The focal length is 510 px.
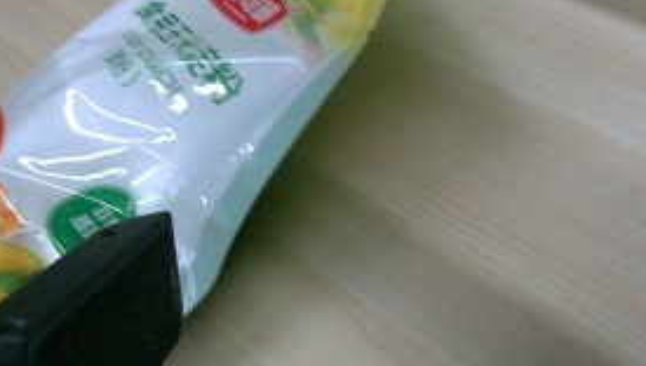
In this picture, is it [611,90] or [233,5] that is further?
[233,5]

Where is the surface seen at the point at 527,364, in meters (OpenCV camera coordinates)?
(0.056, 0.050, 0.133)

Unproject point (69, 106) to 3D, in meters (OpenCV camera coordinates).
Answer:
(-0.076, -0.023, 0.162)

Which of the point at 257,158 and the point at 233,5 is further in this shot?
the point at 233,5

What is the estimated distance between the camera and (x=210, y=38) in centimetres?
16.9

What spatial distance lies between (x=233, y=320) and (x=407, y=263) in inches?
2.47

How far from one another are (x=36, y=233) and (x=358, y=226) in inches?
3.69

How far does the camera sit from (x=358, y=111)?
0.180 metres

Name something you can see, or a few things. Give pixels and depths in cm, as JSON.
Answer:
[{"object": "pouch", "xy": [146, 109], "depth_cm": 15.9}]

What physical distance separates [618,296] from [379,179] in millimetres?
79

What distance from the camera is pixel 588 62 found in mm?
152

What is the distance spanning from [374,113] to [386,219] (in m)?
0.039

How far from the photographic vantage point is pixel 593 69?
0.495 feet

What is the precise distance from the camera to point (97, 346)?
0.069 metres

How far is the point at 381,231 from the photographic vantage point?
0.163m

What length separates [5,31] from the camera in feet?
0.923

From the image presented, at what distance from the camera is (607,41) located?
0.498 feet
